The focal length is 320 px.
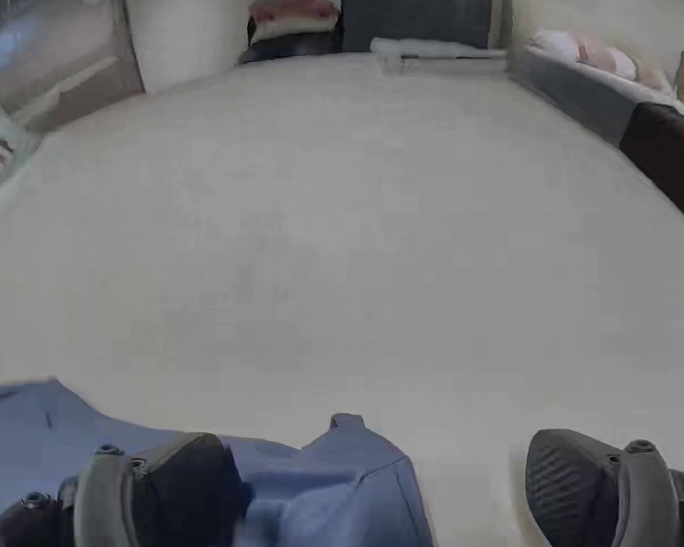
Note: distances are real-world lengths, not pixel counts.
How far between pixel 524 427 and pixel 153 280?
9.45 inches

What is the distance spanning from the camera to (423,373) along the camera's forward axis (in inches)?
5.64

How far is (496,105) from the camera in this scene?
434mm

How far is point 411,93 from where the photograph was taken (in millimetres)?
466

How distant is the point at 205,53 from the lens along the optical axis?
1.88 metres

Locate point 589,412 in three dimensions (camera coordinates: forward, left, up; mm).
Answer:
(115, -120, -69)

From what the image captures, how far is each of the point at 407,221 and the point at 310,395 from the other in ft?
0.46

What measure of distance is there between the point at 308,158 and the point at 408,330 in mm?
214

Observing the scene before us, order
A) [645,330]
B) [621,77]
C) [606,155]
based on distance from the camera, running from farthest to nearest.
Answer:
1. [621,77]
2. [606,155]
3. [645,330]

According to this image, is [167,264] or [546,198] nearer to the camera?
[167,264]

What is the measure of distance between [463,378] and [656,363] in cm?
13.4

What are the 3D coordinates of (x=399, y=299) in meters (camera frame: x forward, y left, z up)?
(0.175, -0.032, -0.015)

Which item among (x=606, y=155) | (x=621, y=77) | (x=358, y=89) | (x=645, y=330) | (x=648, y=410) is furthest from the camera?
(x=621, y=77)

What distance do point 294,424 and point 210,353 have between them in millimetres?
62

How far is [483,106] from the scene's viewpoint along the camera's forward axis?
424 mm

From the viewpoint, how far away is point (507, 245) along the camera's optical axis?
201 mm

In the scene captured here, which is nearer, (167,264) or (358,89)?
(167,264)

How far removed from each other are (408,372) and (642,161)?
1516 millimetres

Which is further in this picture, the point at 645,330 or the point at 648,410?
the point at 645,330

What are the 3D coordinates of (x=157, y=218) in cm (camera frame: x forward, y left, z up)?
(25.7, 16.7, 5.0)

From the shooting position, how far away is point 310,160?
303 millimetres

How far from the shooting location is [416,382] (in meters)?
0.14

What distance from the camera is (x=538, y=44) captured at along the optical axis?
164.0 centimetres
